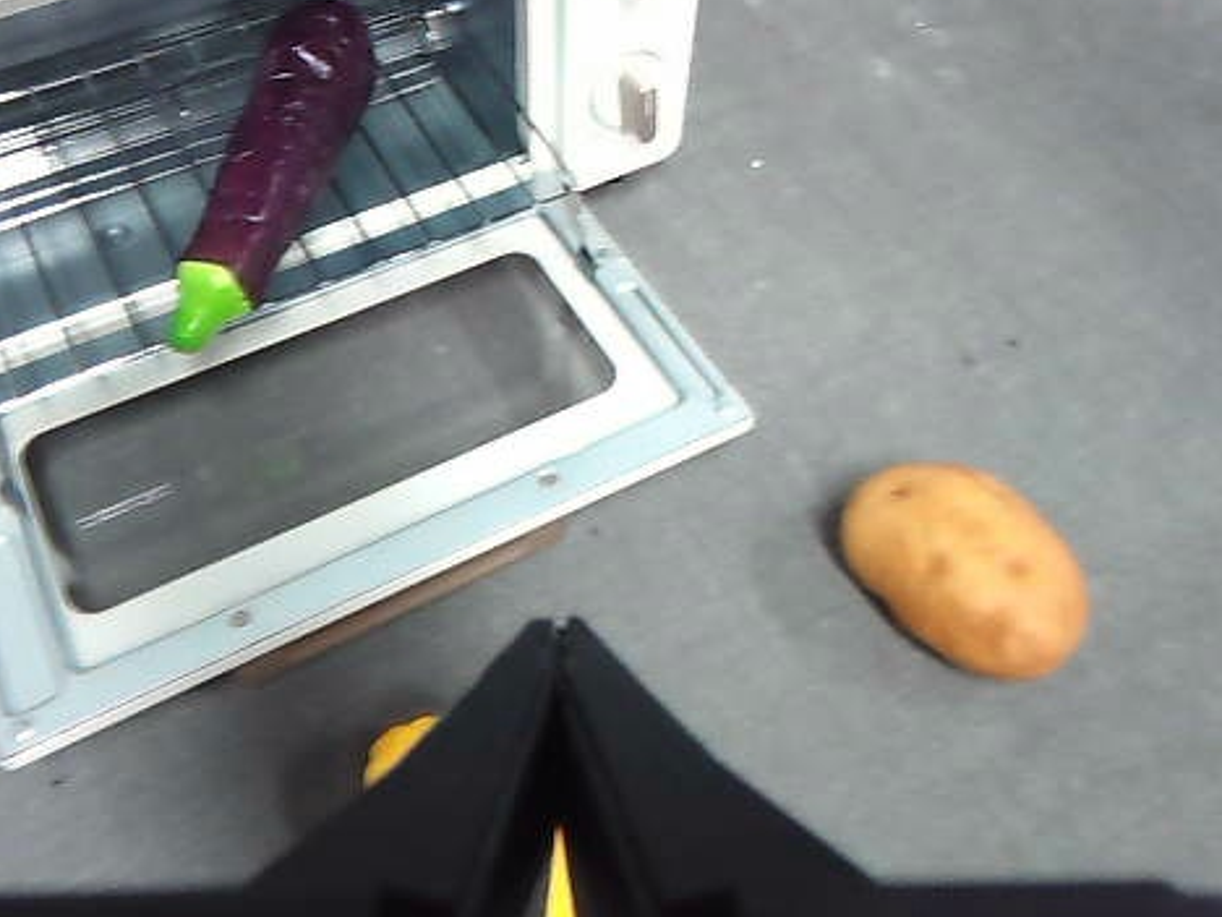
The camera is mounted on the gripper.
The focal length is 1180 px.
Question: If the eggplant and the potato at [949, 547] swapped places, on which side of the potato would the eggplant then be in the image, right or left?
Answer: right

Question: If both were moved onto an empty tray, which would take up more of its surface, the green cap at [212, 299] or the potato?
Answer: the potato

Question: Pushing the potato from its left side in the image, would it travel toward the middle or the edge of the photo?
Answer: the edge

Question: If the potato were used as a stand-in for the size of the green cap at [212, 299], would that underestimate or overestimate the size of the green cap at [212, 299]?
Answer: overestimate

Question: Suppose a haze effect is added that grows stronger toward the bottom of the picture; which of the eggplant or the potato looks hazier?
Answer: the potato

